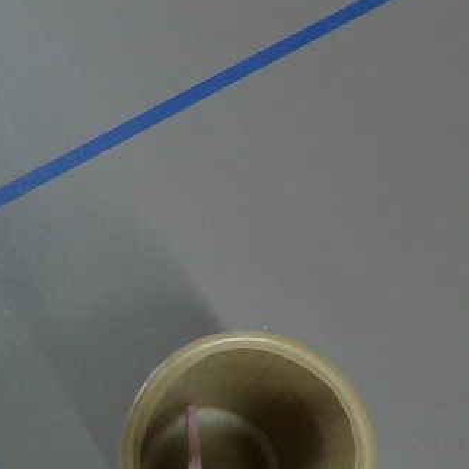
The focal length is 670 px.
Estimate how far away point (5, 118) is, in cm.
39.0
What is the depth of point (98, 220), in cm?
37.5
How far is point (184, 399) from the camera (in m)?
0.283
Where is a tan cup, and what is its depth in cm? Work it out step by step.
Location: (353, 463)
Edges: (123, 462), (375, 462)
Size in the image = 375 - 123 = 252 px
Actual size: about 8.2 cm
Depth = focal length * actual size / size in the image = 670 * 8.2 / 252 = 21.8 cm
